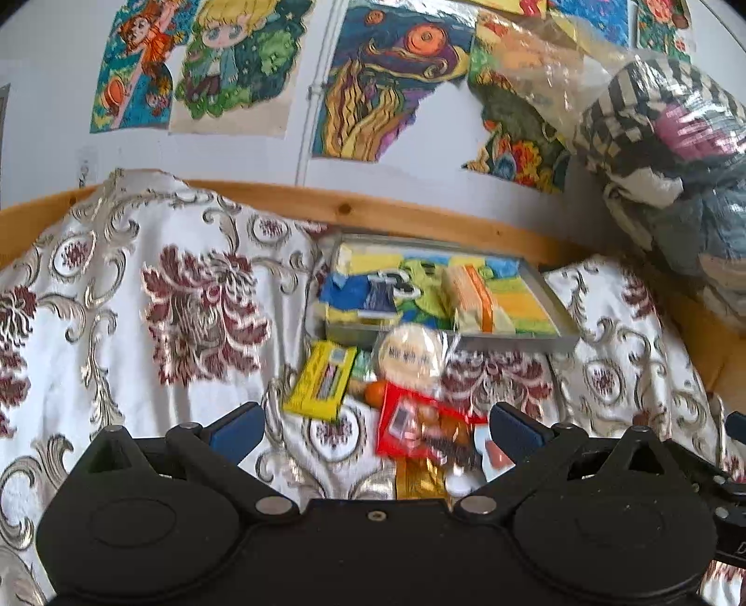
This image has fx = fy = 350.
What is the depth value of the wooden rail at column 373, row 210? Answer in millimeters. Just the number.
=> 579
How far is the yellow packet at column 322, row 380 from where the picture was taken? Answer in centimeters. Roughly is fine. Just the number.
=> 36
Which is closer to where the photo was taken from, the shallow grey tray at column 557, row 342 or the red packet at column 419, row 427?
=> red packet
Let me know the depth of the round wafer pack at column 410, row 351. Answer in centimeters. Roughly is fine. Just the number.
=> 37
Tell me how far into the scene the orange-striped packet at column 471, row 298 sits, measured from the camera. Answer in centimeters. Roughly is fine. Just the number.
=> 43
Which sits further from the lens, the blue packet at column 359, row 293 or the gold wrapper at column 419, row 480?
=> blue packet
